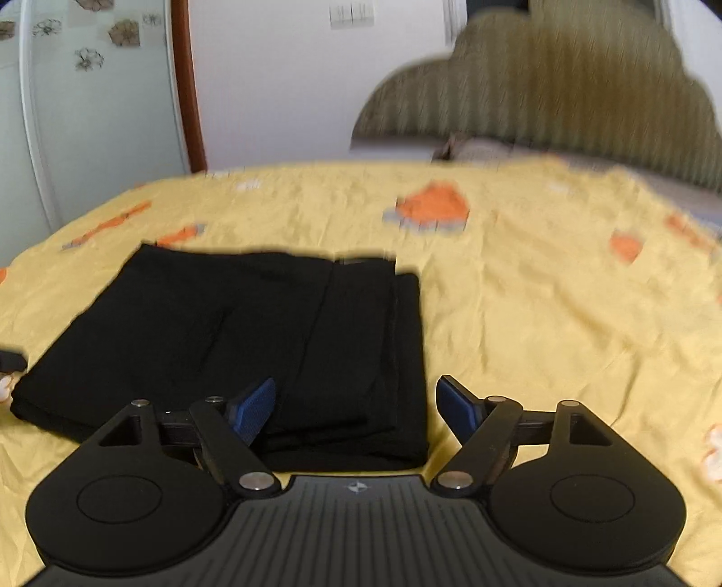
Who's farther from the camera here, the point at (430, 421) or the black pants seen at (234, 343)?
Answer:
The black pants seen at (234, 343) sits farther back.
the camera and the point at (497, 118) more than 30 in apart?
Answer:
yes
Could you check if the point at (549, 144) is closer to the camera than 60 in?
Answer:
yes
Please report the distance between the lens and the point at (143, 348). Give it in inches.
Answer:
Depth: 7.5 in.
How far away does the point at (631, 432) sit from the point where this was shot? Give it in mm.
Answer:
It's 131 mm away.
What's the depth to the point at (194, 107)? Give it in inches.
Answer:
The point at (194, 107) sits about 49.1 in away.
